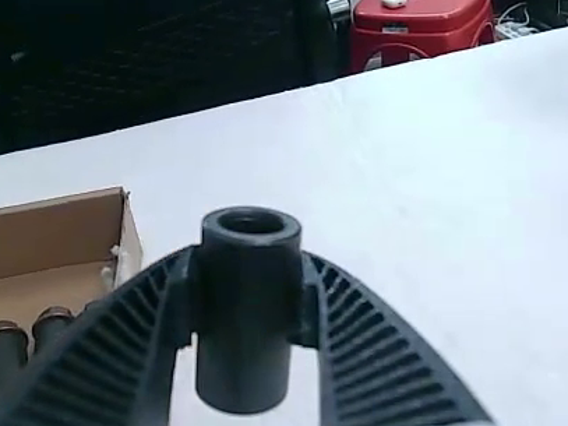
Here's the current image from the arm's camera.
Say which is more distant from the camera: the surface at (91, 118) or the surface at (466, 16). Answer in a sentence.
Answer: In terms of distance to the camera, between the surface at (91, 118) and the surface at (466, 16) the larger belongs to the surface at (466, 16).
If I'm looking through this camera, how far away is the surface at (355, 131)? Measure in cm. Answer in a sentence.
Answer: The surface at (355, 131) lies at roughly 37.2 centimeters from the camera.
depth from camera for the surface at (225, 274)
Measure in cm. Answer in a sentence.
Answer: From the lens, the surface at (225, 274) is about 11.9 centimeters away.
Is the surface at (244, 387) farther from the camera than the surface at (70, 337), or is it the other way around? Answer in a sentence.
Answer: Of the pair the surface at (244, 387) and the surface at (70, 337), the one farther out is the surface at (244, 387).
Work out how far the surface at (91, 118) is from the surface at (466, 16). Measure in cm. Answer in a sentence.
Answer: The direct distance between the surface at (91, 118) and the surface at (466, 16) works out to 70.6 centimeters.
Let me know the depth of the surface at (289, 73). Measure in cm. Use a full sentence.
Answer: The camera's distance to the surface at (289, 73) comes out to 79.3 centimeters.
Let me check the distance from the surface at (355, 131) to the surface at (225, 274). Measure in cm. Answer in a sentence.
Answer: Going straight from the surface at (355, 131) to the surface at (225, 274) covers 26.5 centimeters.
